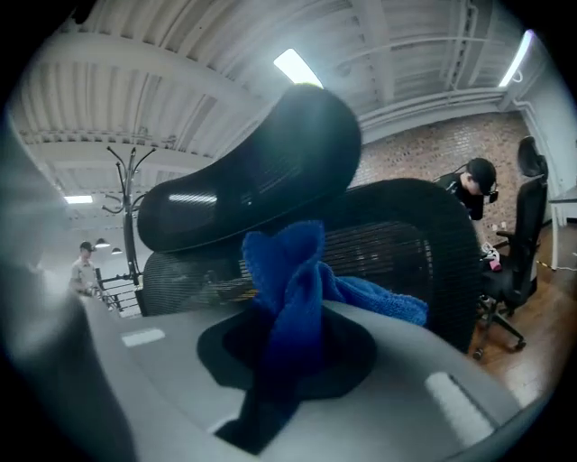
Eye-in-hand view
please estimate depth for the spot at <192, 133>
It's roughly 1.61 m from the lens.
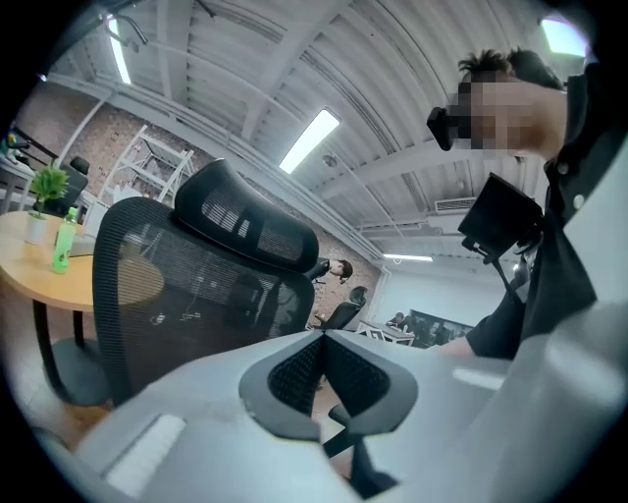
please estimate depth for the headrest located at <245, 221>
It's roughly 0.28 m from the lens.
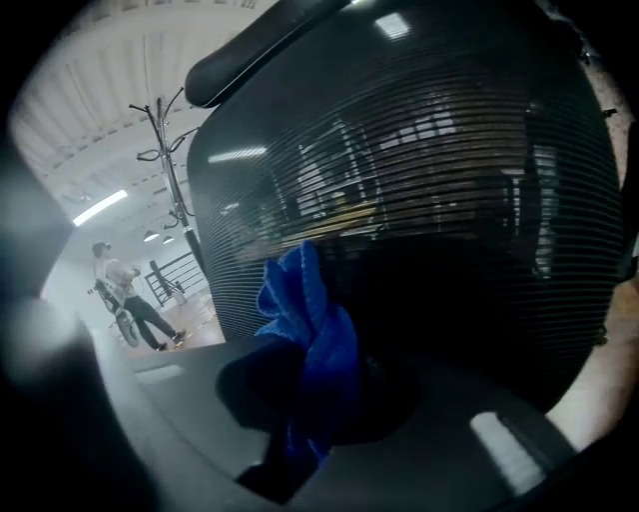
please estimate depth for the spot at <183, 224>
It's roughly 0.51 m from the lens.
